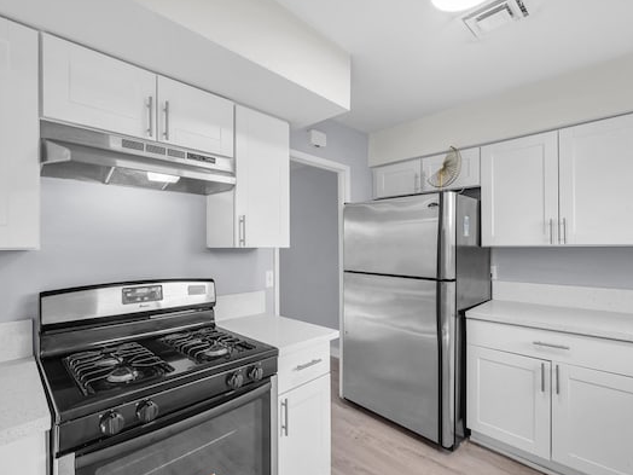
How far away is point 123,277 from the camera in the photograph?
1.60m

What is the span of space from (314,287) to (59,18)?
12.1ft

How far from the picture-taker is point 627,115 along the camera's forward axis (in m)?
2.06

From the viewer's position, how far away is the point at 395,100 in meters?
2.61

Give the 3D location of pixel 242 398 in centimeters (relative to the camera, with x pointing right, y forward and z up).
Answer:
(-30, 131, -65)

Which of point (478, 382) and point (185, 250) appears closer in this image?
point (185, 250)

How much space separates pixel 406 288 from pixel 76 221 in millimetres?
2013

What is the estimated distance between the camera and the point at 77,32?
1.19 meters

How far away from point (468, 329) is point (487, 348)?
0.16 metres

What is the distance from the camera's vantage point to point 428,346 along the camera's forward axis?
89.8 inches

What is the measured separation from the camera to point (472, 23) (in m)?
1.71

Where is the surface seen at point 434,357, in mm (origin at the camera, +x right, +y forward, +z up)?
(799, 2259, -818)

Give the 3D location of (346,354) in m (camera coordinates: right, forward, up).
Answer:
(0.25, 2.81, -1.01)

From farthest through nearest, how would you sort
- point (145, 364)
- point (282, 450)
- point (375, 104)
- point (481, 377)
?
point (375, 104) > point (481, 377) > point (282, 450) > point (145, 364)

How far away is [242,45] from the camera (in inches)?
54.1

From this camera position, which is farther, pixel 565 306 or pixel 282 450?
pixel 565 306

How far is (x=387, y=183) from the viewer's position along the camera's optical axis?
3217mm

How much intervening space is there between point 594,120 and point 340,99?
167 centimetres

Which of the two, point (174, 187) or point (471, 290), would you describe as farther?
point (471, 290)

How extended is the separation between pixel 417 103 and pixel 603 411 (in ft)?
7.60

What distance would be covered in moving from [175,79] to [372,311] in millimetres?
2024

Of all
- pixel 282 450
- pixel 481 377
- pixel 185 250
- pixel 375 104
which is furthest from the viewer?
pixel 375 104

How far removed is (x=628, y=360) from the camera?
69.9 inches
